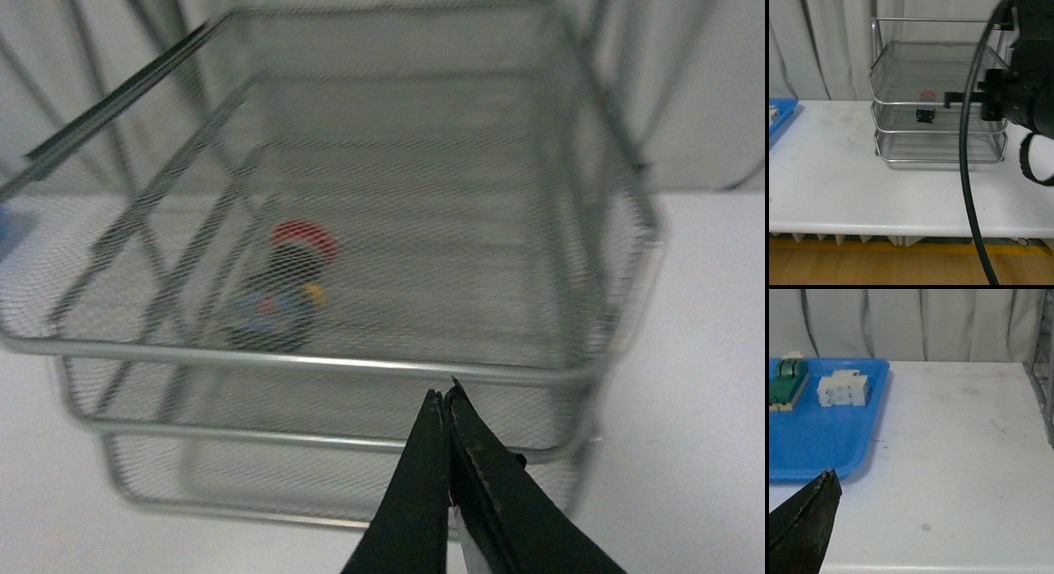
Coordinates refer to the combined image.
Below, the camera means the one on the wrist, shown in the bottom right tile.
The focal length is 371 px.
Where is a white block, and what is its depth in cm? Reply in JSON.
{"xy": [843, 389], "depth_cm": 60.7}
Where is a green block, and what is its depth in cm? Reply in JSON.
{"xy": [786, 384], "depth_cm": 62.2}
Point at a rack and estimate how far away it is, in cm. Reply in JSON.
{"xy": [1053, 354], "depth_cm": 54.9}
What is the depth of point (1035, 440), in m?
0.546
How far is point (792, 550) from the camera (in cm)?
7.7
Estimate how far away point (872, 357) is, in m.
0.763
